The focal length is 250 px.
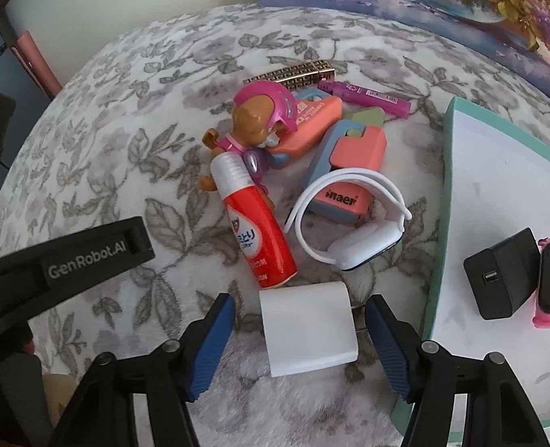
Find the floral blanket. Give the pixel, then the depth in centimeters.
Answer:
[105, 158], 21.4 centimeters

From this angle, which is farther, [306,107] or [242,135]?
[306,107]

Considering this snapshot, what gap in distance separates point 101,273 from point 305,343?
9.1 cm

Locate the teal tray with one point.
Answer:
(446, 198)

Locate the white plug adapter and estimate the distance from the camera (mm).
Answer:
(307, 329), 104 mm

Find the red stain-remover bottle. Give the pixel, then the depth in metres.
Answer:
(259, 226), 0.125 metres

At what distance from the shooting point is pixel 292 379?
4.65 inches

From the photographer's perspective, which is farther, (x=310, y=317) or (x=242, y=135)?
(x=242, y=135)

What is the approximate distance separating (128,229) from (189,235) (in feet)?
0.238

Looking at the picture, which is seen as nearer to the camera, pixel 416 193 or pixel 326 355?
pixel 326 355

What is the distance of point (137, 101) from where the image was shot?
24.4cm

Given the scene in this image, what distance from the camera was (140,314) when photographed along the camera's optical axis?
14.6 centimetres

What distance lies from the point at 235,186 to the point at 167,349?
0.278ft

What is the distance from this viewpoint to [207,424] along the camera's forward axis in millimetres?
112

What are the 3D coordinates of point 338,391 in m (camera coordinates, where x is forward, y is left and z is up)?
(0.111, -0.033, -0.094)

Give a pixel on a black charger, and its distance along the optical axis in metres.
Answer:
(498, 275), 0.089 metres

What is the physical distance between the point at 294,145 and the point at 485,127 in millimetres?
168

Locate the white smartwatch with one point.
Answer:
(354, 230)

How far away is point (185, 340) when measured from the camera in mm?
81

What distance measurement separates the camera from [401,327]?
81 mm

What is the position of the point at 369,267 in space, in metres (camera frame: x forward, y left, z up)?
(0.133, -0.054, -0.025)

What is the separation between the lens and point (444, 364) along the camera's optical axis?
0.183 feet

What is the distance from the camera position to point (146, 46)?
32.9 cm
